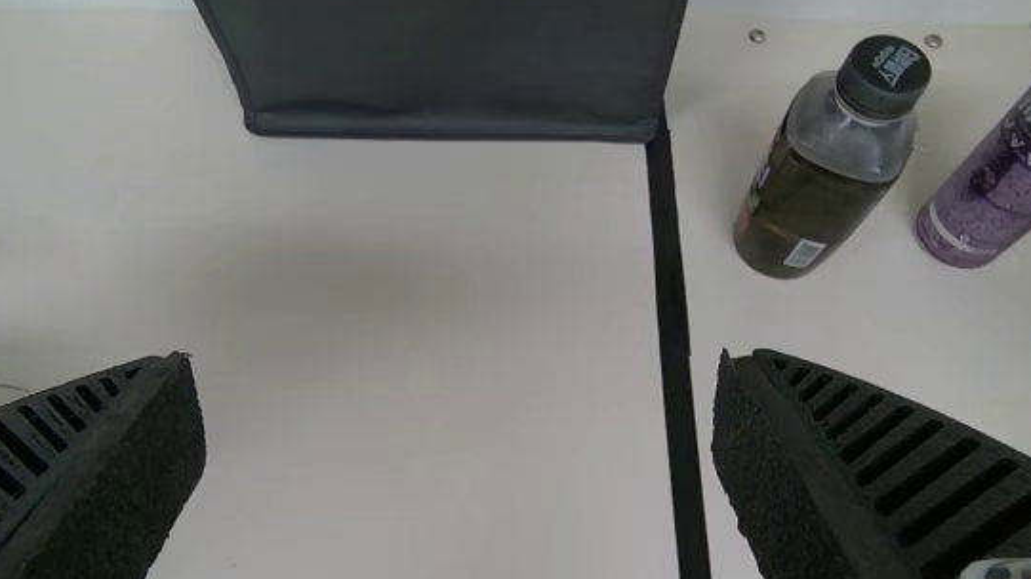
How wide do my fingers need to spread to hold the bottle at <843, 143>? A rough figure will do. 0.06 metres
I'm wondering how far the bottle at <843, 143> is from the dark strip at <666, 219>. A rough figure will do. 0.15 metres
What's the camera depth reading for the dark strip at <666, 219>? A rough figure will do. 0.52 metres
What is the distance between the camera and the bottle at <843, 143>? A rough figure will do. 0.38 metres
